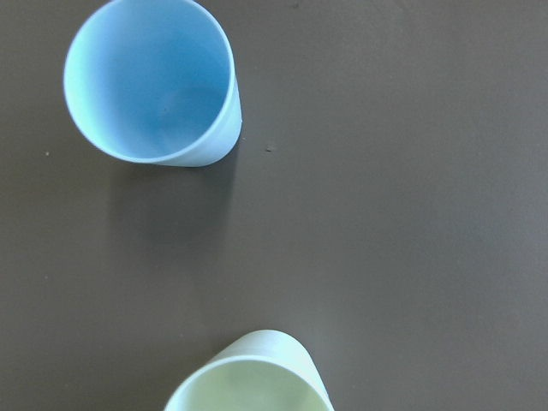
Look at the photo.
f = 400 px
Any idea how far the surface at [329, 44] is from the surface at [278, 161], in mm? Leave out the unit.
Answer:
80
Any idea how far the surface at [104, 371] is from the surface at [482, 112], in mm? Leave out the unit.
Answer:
284
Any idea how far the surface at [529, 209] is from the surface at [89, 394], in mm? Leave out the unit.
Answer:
293
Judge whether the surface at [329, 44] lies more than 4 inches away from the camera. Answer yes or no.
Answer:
Yes.
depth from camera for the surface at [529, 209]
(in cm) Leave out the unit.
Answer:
23.4
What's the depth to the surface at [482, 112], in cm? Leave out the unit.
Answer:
24.0
